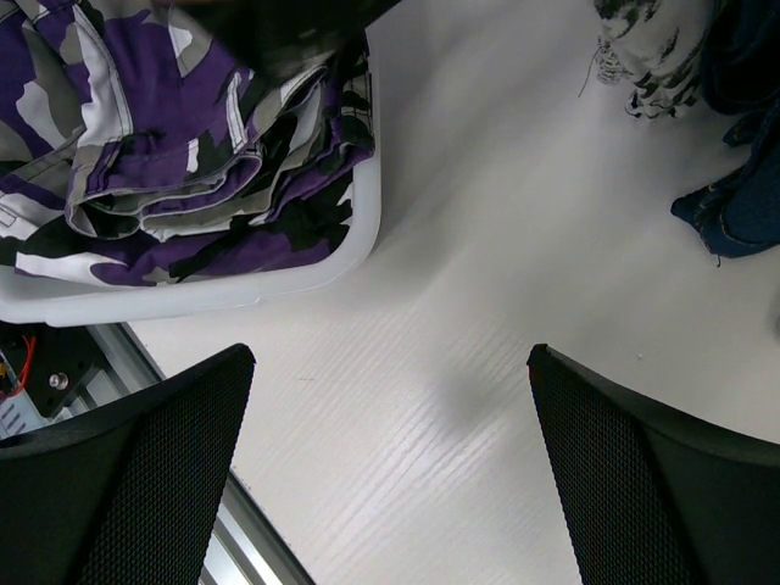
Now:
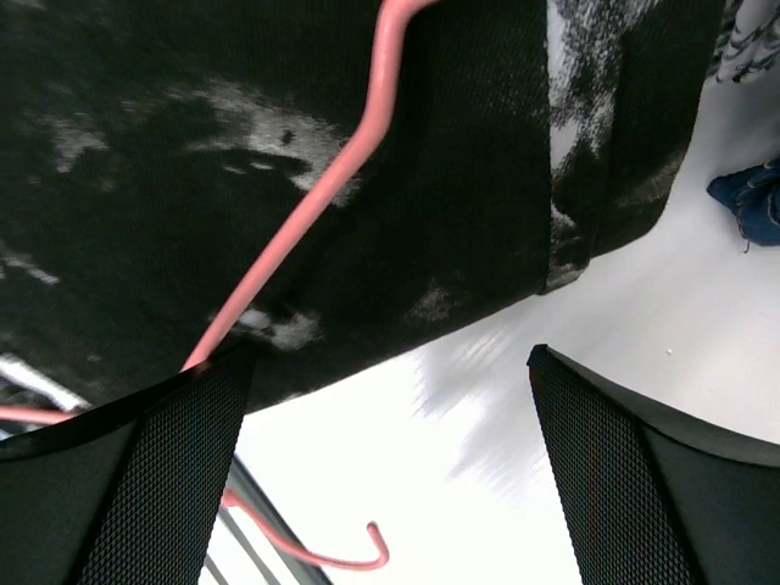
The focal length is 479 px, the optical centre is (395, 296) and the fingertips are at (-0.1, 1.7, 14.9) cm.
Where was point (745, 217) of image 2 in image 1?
[707, 234]
